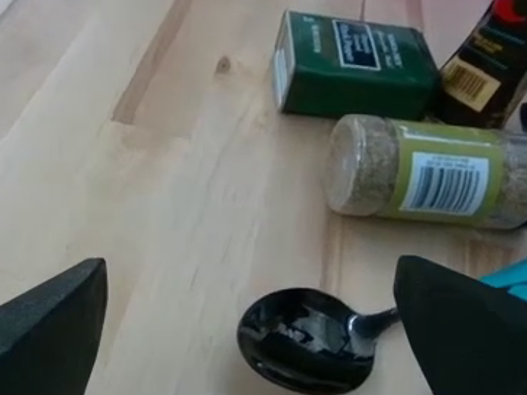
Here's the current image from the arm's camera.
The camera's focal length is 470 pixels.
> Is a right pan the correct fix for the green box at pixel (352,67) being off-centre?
yes
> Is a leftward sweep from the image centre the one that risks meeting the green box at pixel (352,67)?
no
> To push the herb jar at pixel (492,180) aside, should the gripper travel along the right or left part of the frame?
right
